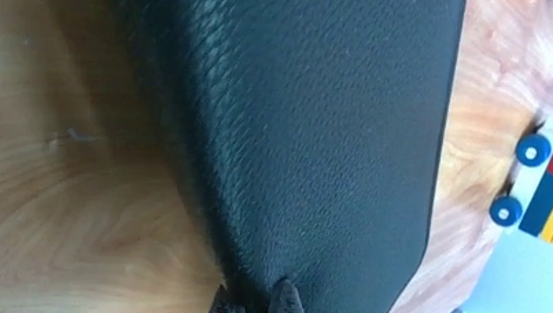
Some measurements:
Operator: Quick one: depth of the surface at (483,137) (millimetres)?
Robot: 409
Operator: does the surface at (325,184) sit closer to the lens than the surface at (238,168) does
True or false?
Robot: False.
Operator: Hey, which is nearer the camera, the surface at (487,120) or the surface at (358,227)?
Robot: surface at (358,227)
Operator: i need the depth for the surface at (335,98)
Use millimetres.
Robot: 137
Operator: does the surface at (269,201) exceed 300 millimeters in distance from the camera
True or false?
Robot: False.
